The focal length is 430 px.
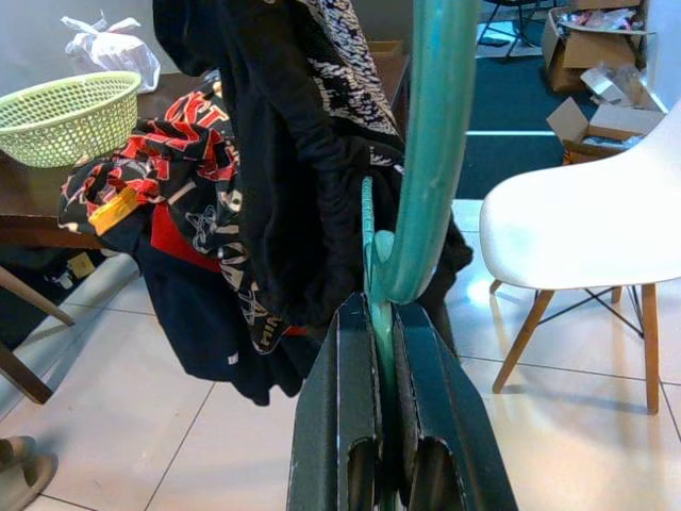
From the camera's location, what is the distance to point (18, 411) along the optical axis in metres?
1.190

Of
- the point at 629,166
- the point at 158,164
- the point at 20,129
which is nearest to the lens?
the point at 158,164

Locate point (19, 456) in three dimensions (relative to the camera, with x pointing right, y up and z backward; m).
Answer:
(-0.784, -0.504, -1.053)

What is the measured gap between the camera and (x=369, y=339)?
8.0 centimetres

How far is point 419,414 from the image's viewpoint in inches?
2.59

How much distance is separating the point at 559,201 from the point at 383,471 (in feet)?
3.358

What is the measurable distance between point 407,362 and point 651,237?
0.957 metres

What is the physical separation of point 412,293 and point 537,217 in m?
0.974

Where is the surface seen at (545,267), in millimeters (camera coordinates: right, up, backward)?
(396, -35, -832)

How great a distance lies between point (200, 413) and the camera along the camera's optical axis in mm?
1124

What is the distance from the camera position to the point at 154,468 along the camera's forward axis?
101.6cm

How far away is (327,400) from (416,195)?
0.036 metres

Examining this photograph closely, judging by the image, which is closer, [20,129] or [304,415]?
[304,415]

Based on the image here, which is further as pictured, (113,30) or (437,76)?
(113,30)

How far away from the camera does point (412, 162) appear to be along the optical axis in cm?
6.1

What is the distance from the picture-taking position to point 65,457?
41.98 inches

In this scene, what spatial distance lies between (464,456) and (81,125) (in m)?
0.796

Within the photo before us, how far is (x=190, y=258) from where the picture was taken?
0.488 m

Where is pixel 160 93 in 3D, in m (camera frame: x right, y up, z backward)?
(-0.421, 0.365, -1.001)

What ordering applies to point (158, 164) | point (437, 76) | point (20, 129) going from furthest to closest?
1. point (20, 129)
2. point (158, 164)
3. point (437, 76)

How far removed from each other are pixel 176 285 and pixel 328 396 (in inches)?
18.68

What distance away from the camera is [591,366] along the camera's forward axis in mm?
1082

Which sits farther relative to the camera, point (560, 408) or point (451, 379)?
point (560, 408)
